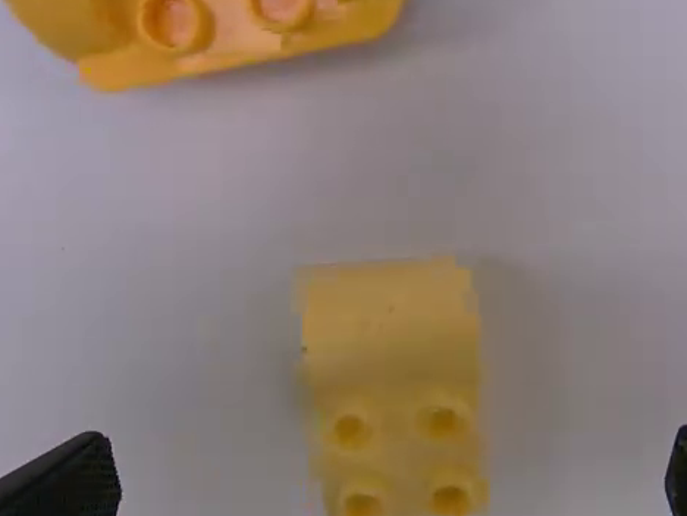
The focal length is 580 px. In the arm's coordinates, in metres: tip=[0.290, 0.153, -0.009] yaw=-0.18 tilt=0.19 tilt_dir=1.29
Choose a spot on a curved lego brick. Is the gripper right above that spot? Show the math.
Curved lego brick: pixel (392, 310)
Where the gripper would land: (389, 432)
Offset right in the image ≈ 0.001 m
Offset up in the image ≈ 0.023 m
Image right, in the arm's axes = (cos(yaw), sin(yaw)) = (cos(-0.18), sin(-0.18)) = (0.984, -0.179)
Image up, in the arm's axes = (-sin(yaw), cos(yaw)) = (0.179, 0.984)
Move = offset right × image right + offset up × image up = 0.001 × (0.984, -0.179) + 0.023 × (0.179, 0.984) = (0.005, 0.022) m
New position = tip + move = (0.290, 0.153) + (0.005, 0.022) = (0.295, 0.175) m
Distance to move = √(0.005² + 0.022²) = 0.023 m
Lined up (within 0.02 m)? 0.023 ≥ 0.02, so no
